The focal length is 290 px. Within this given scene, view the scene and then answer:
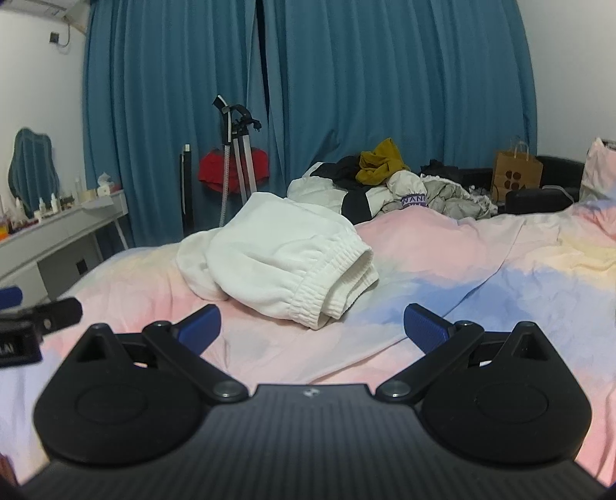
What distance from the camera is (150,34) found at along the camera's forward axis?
1316 mm

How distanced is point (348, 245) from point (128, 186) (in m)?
1.886

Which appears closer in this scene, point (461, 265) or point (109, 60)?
point (461, 265)

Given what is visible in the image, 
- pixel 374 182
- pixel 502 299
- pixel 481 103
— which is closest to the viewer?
pixel 502 299

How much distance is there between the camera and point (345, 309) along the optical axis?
0.441 m

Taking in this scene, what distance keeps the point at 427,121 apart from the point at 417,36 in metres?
0.566

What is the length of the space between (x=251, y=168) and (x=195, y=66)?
2.724 feet

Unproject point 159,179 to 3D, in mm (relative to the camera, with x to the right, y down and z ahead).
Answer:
(-1034, -418, 1693)

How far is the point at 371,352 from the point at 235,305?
252mm

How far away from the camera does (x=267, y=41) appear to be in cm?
140.6

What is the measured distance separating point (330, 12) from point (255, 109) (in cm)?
78.3

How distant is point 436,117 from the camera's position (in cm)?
153.9

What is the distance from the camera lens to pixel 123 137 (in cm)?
157.8

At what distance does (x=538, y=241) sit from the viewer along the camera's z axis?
21.14 inches

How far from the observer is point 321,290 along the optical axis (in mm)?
411

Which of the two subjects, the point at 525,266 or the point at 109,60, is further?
the point at 109,60

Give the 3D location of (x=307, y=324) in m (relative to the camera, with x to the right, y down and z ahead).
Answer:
(-0.011, 0.121, 0.407)

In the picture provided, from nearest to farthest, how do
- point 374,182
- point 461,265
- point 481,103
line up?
1. point 461,265
2. point 374,182
3. point 481,103

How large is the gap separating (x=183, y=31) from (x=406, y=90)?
4.844ft

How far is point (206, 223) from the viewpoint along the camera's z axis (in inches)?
69.38

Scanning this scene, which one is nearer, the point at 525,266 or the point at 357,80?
the point at 525,266

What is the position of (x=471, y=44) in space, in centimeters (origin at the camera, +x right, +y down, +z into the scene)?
(102.3, -128.6, 132.7)

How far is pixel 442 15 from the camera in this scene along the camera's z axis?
1264mm
